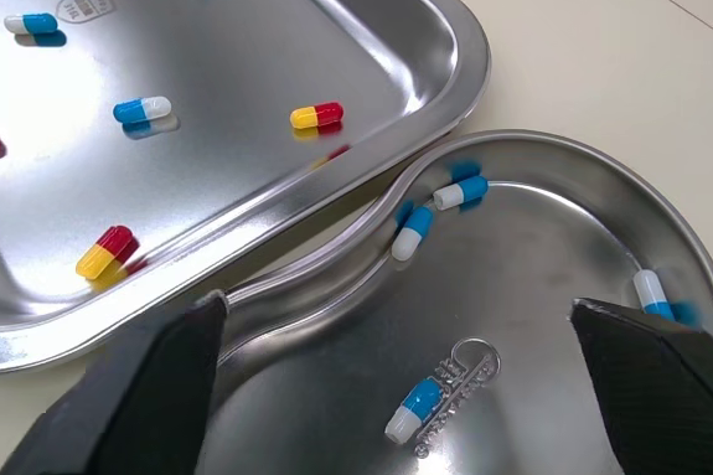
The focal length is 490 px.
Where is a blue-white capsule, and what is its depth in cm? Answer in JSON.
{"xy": [141, 109], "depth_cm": 18.2}
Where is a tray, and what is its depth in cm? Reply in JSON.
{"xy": [241, 51], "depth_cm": 20.9}
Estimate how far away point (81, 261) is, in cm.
15.4
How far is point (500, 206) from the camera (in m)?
0.174
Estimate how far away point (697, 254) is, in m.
0.143
